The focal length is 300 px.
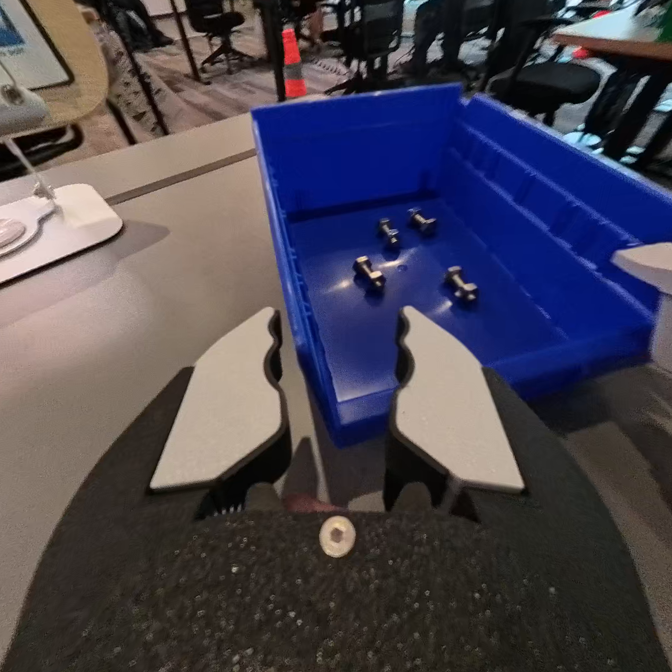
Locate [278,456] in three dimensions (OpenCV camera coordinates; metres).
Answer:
(-0.014, 0.029, 0.073)

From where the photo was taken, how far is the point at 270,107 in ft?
0.860

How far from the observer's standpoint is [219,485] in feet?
0.203

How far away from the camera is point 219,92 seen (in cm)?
312.3

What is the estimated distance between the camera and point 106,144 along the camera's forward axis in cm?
237.9

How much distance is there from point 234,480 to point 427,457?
0.138 feet

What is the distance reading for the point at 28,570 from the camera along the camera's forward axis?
156mm

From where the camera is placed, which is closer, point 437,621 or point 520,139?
point 437,621

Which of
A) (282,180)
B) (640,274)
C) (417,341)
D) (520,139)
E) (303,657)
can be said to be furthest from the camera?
(282,180)

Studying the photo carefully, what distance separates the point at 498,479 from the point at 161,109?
8.255 ft

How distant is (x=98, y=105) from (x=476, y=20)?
3.844 metres

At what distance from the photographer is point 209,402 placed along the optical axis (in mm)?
80

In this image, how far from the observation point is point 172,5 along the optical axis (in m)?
2.983

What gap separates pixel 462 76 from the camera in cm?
307.2

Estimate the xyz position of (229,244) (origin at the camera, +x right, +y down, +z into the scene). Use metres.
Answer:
(-0.113, -0.098, 0.315)

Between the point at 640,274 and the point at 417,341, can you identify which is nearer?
the point at 417,341

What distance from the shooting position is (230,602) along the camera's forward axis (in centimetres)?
4.3

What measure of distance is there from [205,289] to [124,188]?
0.840 feet

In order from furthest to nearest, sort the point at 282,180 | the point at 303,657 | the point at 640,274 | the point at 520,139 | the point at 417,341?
the point at 282,180, the point at 520,139, the point at 640,274, the point at 417,341, the point at 303,657

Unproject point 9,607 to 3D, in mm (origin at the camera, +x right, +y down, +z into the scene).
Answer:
(-157, 130, 148)

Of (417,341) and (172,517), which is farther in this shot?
(417,341)

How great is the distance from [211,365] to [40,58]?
322 millimetres

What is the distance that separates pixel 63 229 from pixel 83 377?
8.78 inches
